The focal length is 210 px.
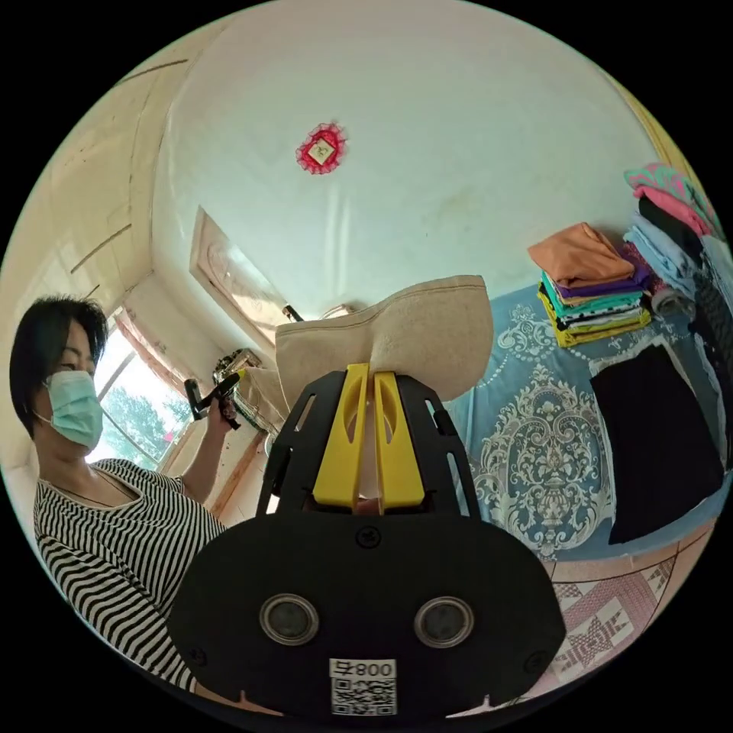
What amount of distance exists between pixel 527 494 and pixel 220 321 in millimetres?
2796

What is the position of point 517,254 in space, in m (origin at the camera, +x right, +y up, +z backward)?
(0.578, 0.459, -0.646)

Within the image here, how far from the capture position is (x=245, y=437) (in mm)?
2775

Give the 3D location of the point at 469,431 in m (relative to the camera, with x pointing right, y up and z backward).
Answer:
(0.256, -0.154, -0.506)

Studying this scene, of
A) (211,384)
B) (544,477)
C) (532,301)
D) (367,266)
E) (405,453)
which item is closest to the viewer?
(405,453)

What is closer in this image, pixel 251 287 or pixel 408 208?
pixel 408 208

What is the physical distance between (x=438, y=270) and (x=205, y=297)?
7.679ft

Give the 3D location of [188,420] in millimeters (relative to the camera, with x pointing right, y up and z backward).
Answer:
(-2529, -675, -2311)

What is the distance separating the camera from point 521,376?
49.6 cm

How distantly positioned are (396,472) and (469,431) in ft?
1.706

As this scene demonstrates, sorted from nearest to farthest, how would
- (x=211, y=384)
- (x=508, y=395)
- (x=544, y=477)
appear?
(x=544, y=477)
(x=508, y=395)
(x=211, y=384)

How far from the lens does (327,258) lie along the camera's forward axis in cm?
102.6

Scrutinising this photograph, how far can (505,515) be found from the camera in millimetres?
303

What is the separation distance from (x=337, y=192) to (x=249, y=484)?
3.375 m

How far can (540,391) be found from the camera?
16.78 inches

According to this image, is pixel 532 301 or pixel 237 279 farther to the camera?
pixel 237 279

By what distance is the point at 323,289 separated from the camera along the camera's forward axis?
1.203 metres

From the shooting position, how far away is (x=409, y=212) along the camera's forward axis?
2.328ft

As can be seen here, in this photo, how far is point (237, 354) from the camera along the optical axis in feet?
7.400

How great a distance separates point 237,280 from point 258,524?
2.069 meters

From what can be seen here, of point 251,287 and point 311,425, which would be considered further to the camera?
point 251,287

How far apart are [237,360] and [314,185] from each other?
1985 millimetres

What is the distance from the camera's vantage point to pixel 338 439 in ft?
0.249
